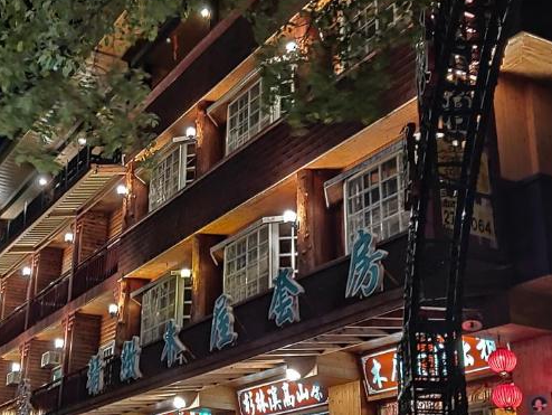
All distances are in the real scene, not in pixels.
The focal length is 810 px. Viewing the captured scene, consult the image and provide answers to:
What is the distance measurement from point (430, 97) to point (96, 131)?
3495 mm

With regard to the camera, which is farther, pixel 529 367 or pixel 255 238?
pixel 255 238

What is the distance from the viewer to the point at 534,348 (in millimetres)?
11938

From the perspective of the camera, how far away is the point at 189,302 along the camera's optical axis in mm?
19959

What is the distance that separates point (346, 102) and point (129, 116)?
270 centimetres

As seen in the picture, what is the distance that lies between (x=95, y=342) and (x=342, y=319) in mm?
13844

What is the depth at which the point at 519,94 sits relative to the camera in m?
13.0

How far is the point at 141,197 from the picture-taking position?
23.0 meters

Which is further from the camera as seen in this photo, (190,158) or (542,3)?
(190,158)

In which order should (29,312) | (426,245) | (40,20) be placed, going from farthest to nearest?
1. (29,312)
2. (426,245)
3. (40,20)

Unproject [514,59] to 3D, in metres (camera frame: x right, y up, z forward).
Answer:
(3.49, 2.18, 12.75)

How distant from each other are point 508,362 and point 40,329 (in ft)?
60.4

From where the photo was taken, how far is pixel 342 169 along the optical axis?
15.8 meters

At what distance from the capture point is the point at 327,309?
44.7 feet

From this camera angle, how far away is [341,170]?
15.8m

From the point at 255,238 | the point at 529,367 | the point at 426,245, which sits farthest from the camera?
the point at 255,238

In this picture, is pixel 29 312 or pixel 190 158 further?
pixel 29 312

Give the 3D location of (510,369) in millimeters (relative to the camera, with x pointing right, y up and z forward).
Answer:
(3222, -2270, 11812)

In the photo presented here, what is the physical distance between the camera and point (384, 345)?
45.8 feet

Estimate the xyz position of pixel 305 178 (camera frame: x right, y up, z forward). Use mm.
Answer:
(540, 553, 15798)

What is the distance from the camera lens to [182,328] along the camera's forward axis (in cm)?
1769

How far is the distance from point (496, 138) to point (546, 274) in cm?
236

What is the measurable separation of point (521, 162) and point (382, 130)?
2.65 metres
